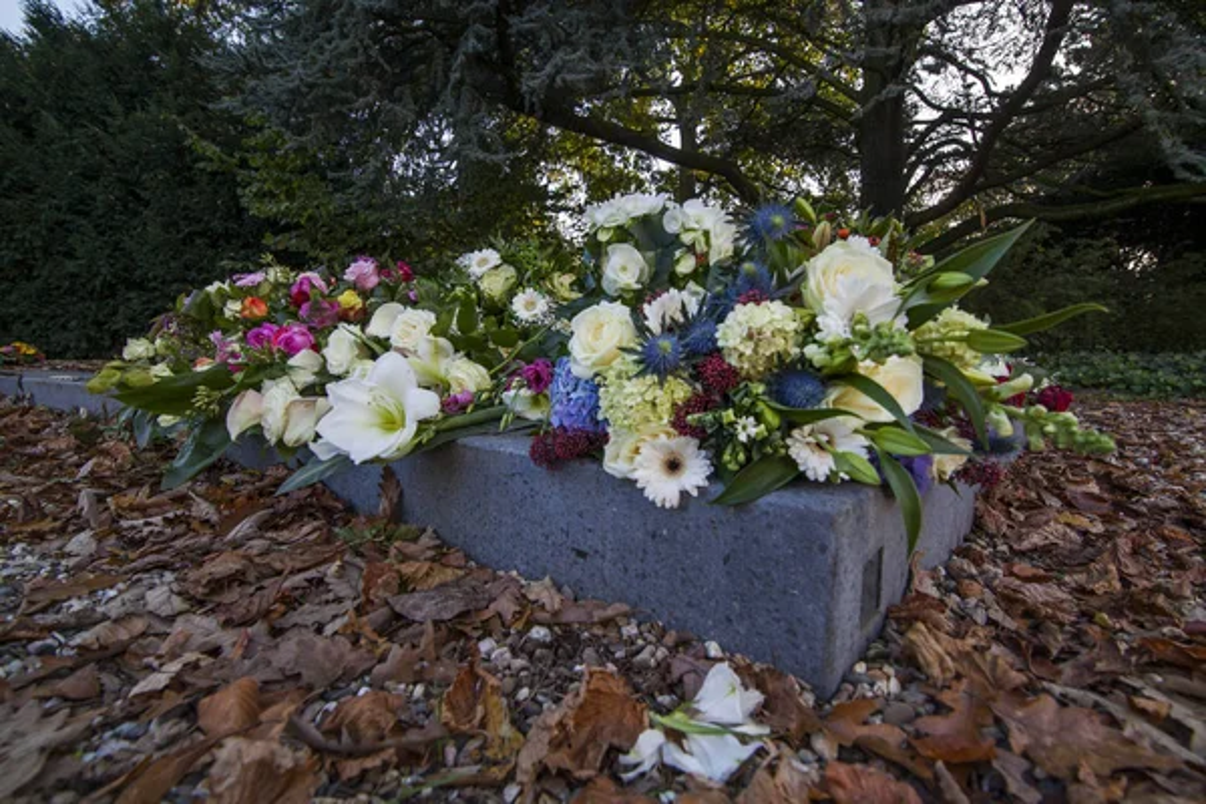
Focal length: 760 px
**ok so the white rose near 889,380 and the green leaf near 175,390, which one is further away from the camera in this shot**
The green leaf

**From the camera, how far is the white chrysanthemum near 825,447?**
59.6cm

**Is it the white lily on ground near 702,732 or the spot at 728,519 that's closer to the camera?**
The white lily on ground near 702,732

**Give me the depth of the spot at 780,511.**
56.8cm

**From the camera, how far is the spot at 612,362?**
66.4cm

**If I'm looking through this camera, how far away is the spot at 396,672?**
58.9cm

